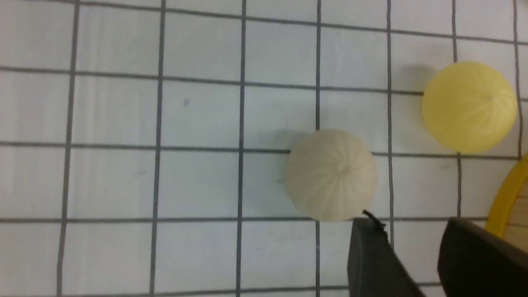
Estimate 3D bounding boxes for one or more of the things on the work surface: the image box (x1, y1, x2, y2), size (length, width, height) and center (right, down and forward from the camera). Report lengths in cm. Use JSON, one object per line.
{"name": "beige round object", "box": [285, 130, 377, 221], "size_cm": [5.2, 5.1, 3.0], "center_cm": [3.8, 1.6, 21.8]}
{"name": "yellow round object", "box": [422, 61, 517, 153], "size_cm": [5.1, 4.4, 3.7], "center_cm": [12.1, -2.4, 23.1]}

